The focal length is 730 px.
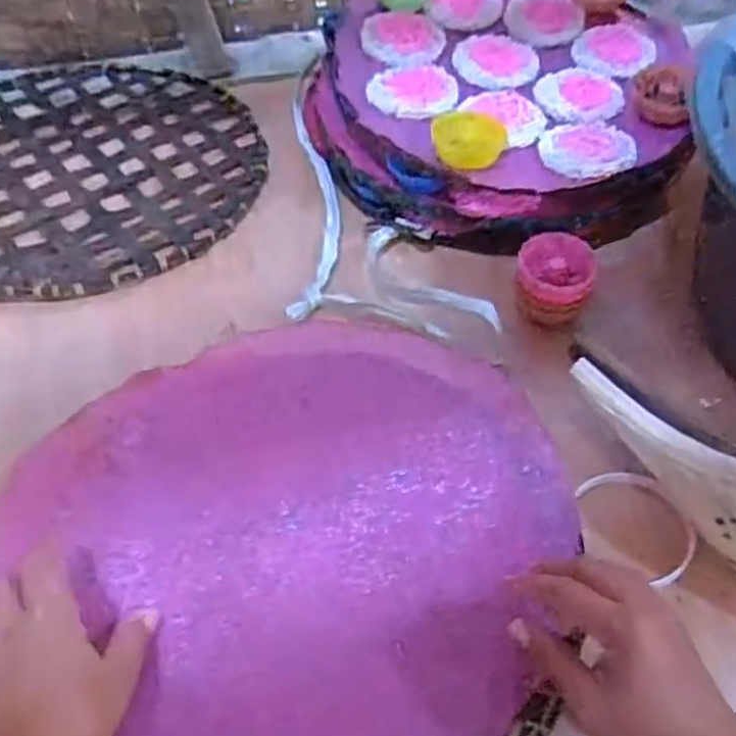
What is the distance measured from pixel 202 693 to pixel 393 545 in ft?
0.47

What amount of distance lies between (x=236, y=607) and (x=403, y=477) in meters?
0.14

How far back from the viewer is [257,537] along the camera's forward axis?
0.49 metres

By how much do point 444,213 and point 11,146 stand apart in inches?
16.89

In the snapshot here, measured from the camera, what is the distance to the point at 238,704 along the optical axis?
41.9 cm

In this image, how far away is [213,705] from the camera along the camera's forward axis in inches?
16.46

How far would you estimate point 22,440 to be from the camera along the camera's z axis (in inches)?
22.43

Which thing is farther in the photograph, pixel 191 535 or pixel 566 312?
pixel 566 312

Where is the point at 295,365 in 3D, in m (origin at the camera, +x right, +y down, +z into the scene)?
(-0.052, 0.001, 0.557)

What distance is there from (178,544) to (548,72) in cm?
52.9

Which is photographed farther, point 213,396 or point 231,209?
point 231,209

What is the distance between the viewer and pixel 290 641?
17.42 inches

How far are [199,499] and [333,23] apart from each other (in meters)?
0.49

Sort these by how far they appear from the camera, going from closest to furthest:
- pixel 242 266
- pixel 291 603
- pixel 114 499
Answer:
1. pixel 291 603
2. pixel 114 499
3. pixel 242 266

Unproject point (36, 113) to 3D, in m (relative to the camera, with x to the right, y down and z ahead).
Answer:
(-0.320, -0.243, 0.803)

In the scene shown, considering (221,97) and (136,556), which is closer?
(136,556)

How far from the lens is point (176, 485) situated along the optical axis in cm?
51.4

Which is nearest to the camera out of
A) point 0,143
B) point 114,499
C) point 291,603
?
point 291,603

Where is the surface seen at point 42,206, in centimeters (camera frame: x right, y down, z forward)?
(-28.6, -13.9, 71.9)

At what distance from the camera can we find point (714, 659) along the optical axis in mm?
421

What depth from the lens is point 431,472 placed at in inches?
19.77

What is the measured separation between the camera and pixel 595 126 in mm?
645

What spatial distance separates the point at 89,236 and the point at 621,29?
1.761 feet
